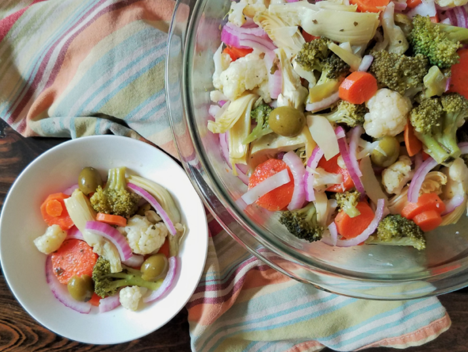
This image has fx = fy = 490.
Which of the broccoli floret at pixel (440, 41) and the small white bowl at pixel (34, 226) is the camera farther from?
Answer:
The small white bowl.
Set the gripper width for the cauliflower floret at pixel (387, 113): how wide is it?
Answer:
Roughly 2.9 centimetres.
